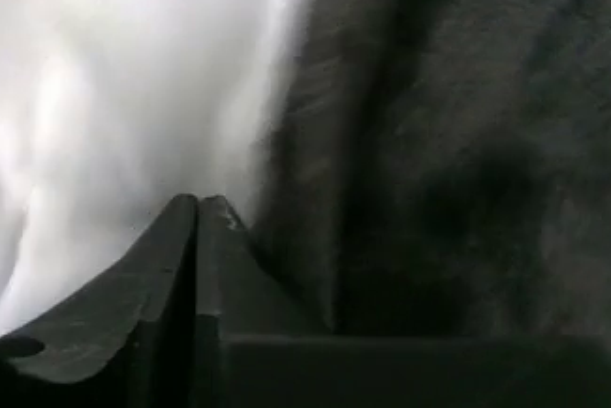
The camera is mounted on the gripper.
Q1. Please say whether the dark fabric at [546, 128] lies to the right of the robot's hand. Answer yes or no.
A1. Yes.

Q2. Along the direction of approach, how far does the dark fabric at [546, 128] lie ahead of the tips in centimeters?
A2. About 3.6 centimeters.

